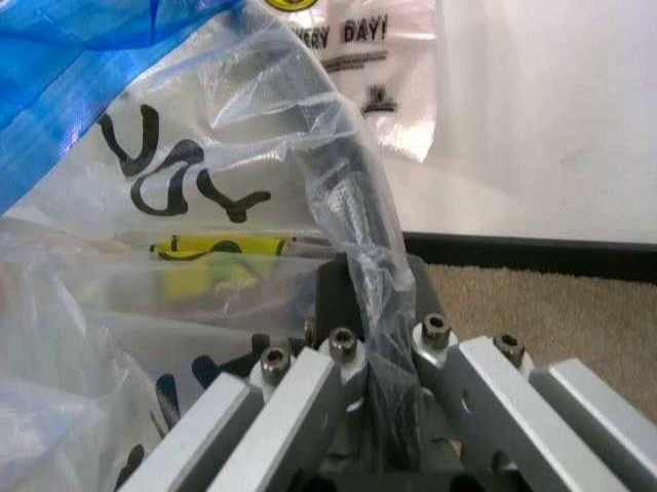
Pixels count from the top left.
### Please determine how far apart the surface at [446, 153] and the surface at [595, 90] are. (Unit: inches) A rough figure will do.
7 inches

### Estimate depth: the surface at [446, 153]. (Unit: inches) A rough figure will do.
18 inches

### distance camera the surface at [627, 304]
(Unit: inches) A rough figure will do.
18 inches

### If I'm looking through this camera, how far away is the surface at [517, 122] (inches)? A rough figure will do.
16 inches

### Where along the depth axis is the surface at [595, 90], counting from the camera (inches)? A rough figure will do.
14 inches

